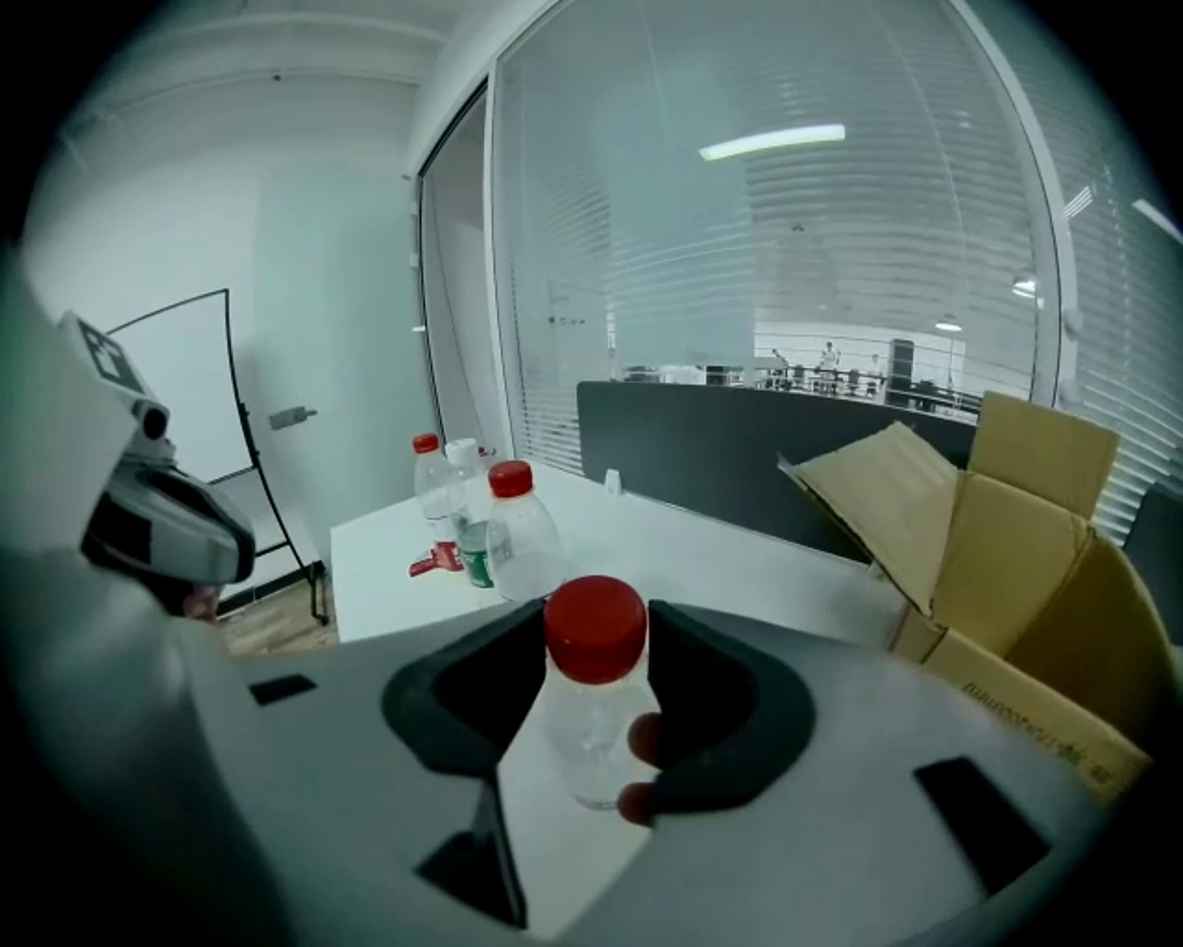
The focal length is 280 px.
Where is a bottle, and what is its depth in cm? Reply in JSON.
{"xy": [527, 566], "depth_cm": 19.9}
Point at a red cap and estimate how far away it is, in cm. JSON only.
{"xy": [594, 620], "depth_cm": 8.7}
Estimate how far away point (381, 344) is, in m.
1.23
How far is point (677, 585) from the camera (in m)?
0.36
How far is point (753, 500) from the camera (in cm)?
43.4
